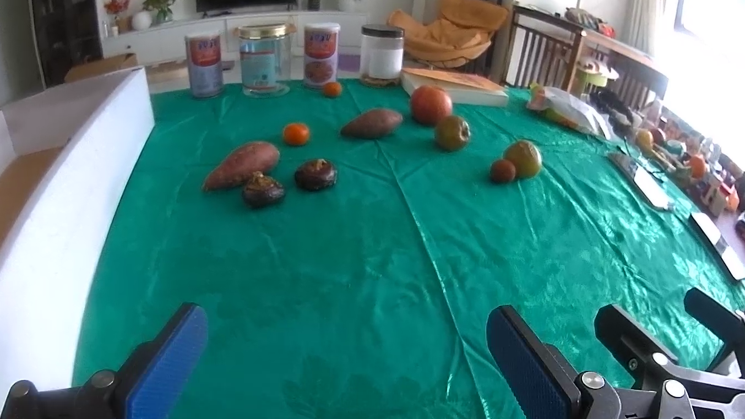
Question: Judging by the image, how wide do you think the red apple is? (in cm) No need to be exact. Answer in a sentence.
Answer: A grasp on the red apple requires a jaw opening of about 6 centimeters.

Question: Check which of the red apple and the white jar is farther from the camera. Answer in a sentence.
Answer: Of the two, the red apple and the white jar, the farther is the white jar.

Question: Let me check the distance from the green tablecloth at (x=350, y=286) to the red apple at (x=431, y=104). (in cm) No need to be exact. Answer in a sentence.
Answer: A straight line from the green tablecloth to the red apple would be 32 centimeters long.

Question: Between the small dark red fruit at (x=502, y=170) and the white jar at (x=381, y=54), what's the distance? (in cm) No need to be exact. Answer in a sentence.
Answer: The actual distance between the small dark red fruit and the white jar is close to 34 centimeters.

